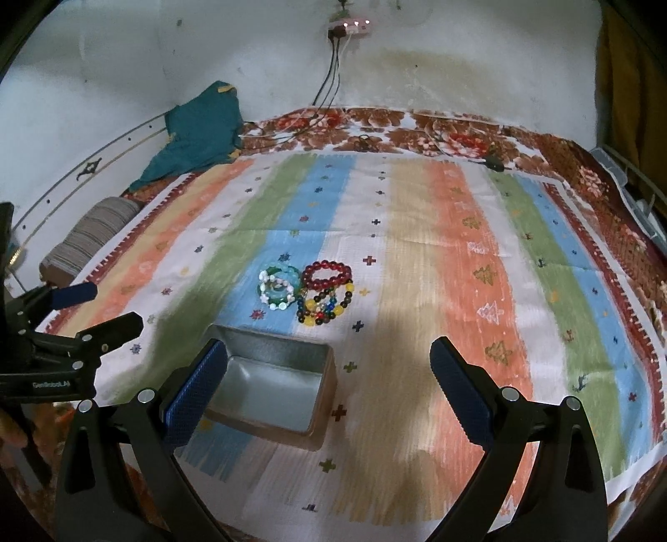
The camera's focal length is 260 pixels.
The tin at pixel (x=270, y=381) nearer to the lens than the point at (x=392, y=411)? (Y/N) N
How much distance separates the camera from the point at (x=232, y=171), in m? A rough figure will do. approximately 0.72 metres
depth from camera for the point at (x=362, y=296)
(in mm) approximately 349 millimetres
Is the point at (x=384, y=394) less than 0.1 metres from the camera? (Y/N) N
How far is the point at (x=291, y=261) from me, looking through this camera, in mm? approximately 415 millimetres
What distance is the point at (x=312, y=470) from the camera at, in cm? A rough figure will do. approximately 19 centimetres
